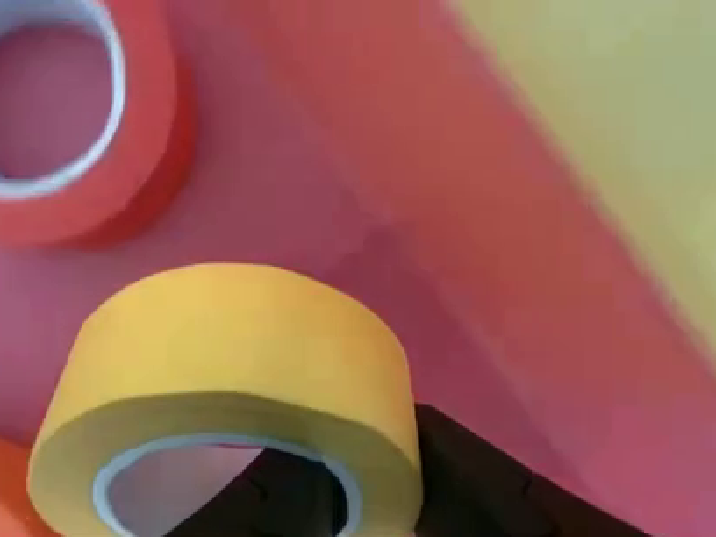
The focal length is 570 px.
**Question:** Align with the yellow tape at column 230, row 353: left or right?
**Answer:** left

